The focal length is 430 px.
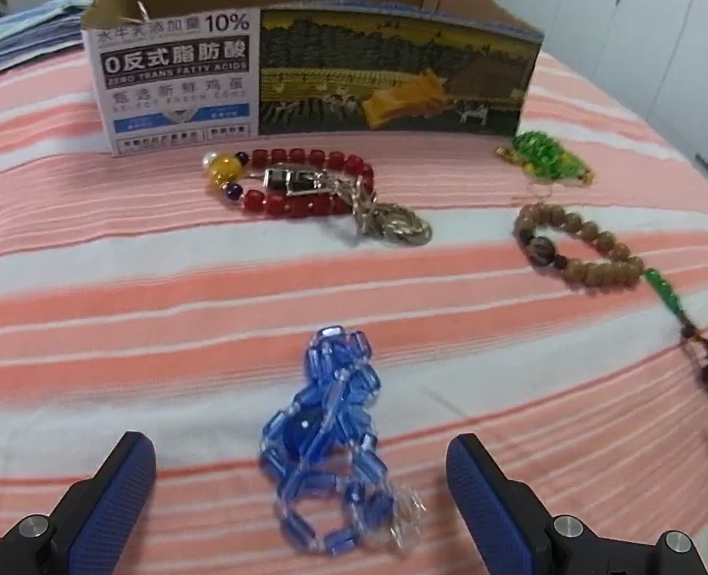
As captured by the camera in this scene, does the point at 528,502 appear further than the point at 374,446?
No

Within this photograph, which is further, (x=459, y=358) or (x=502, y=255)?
(x=502, y=255)

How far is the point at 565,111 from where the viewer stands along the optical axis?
36.8 centimetres

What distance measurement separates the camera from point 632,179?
30.0 cm

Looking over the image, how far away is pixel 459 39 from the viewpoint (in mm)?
216

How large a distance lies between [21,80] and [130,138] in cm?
25.2

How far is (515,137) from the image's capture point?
0.281m

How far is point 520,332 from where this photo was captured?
0.165m

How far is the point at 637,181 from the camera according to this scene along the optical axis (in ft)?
0.990

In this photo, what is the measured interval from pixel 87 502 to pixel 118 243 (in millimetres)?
124

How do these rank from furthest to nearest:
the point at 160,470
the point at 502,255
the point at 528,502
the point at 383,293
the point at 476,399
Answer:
1. the point at 502,255
2. the point at 383,293
3. the point at 476,399
4. the point at 160,470
5. the point at 528,502

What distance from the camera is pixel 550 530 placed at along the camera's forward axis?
0.230ft

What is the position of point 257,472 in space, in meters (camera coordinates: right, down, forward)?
(-0.027, 0.053, 0.113)

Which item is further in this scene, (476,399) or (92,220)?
(92,220)

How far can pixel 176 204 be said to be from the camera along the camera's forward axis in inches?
7.31

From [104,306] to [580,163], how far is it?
0.318 metres

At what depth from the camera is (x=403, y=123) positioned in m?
0.255

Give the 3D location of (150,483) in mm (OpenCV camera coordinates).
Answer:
(-56, 55, 101)

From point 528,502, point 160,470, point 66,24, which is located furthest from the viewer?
point 66,24

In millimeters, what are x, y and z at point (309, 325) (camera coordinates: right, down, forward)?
(-16, 13, 151)

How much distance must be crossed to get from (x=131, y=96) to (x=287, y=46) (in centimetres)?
8.6

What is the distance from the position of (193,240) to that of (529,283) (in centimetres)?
15.0

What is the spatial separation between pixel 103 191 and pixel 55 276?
0.060 metres
